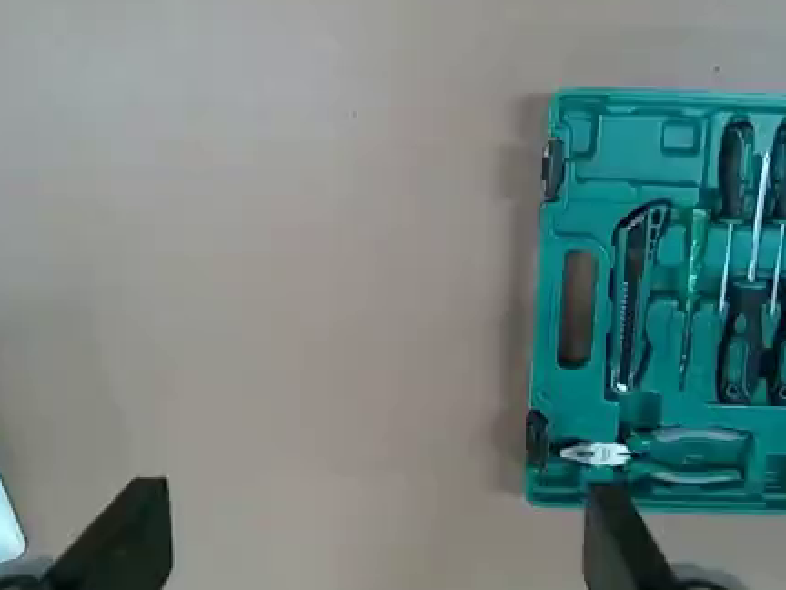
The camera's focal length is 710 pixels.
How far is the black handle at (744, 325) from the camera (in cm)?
61.0
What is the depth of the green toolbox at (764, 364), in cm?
60.6
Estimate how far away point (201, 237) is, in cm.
60.3
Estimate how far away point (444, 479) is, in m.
0.640
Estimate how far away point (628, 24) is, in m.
0.565
